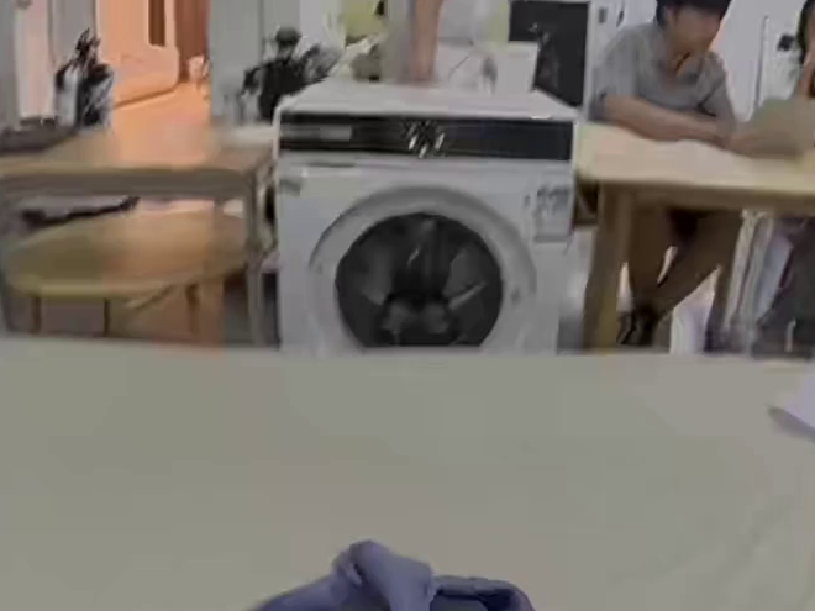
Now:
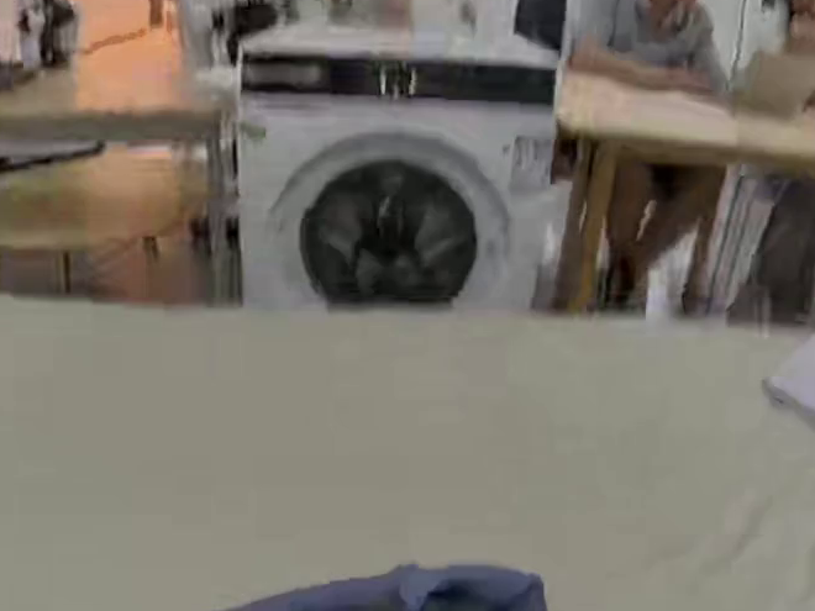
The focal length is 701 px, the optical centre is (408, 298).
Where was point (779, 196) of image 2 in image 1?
[798, 237]
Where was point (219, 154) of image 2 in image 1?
[255, 208]
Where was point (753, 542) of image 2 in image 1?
[759, 551]
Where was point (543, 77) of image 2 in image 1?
[563, 129]
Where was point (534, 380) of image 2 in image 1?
[555, 411]
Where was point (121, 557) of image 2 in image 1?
[177, 566]
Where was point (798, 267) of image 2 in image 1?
out of view
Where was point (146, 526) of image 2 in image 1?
[199, 540]
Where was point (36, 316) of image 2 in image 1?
[88, 357]
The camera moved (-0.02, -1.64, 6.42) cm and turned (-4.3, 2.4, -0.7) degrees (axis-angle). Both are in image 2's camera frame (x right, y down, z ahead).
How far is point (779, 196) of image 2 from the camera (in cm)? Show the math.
Match in image 1: (798, 237)
Lens distortion: too large to triangulate
Estimated depth ≈ 195.3 cm
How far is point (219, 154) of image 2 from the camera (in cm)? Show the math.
Match in image 1: (255, 208)
Lens distortion: small
Without the rotation = (255, 208) rotated by (4.3, -2.4, 0.7) degrees = (223, 151)
Shift in x = 223 - 219 = 4 px, too small to triangulate
Estimated depth ≈ 152.7 cm
